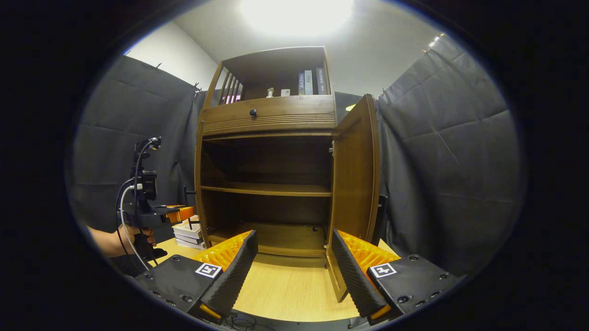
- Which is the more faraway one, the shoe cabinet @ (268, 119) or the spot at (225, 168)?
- the spot at (225, 168)
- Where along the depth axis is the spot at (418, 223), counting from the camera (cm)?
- approximately 66.1 centimeters
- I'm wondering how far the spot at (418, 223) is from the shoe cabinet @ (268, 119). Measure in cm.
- approximately 109.8 centimeters
